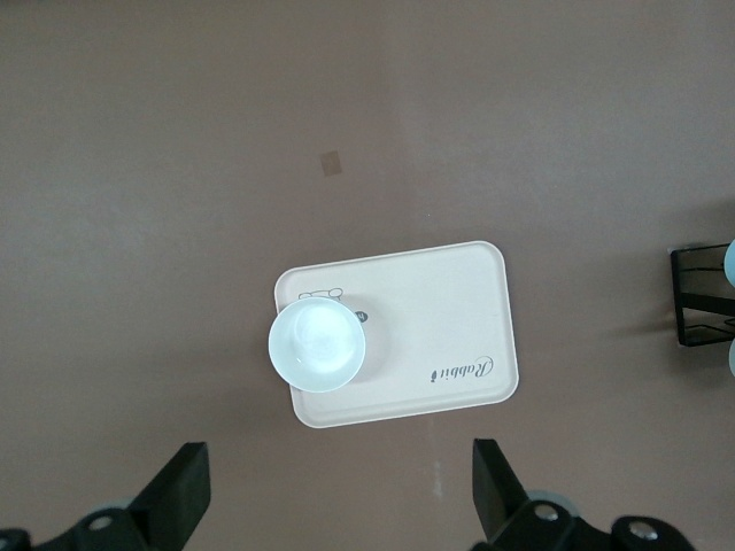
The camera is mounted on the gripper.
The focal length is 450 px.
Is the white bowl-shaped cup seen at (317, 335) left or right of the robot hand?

left

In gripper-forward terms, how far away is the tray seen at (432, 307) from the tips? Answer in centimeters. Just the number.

43.3

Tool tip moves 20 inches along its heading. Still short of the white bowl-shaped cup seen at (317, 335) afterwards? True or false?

false

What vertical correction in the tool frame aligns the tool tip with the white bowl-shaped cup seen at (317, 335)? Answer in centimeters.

down by 4.7

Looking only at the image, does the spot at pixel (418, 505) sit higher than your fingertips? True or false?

false

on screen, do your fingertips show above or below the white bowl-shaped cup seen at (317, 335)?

below

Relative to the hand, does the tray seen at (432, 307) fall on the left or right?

right

